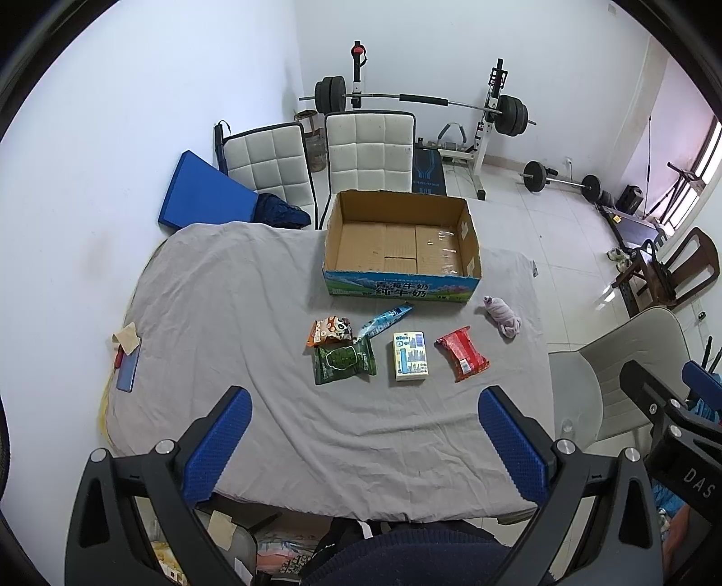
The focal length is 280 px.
Prompt: As seen in the photo, which lies farther from the camera: the surface at (429, 150) or the surface at (432, 332)?
Response: surface at (429, 150)

Prompt: The surface at (427, 328) to the surface at (544, 443), how far? Measure in centimetres. Digits only.
Response: 50.2

Prompt: I'd like the distance from the camera to the surface at (478, 152). Measure in centimetres. Digits only.
Response: 182.0

Prompt: I want the one farther from the camera, the surface at (427, 328) or the surface at (544, 443).
Response: surface at (427, 328)

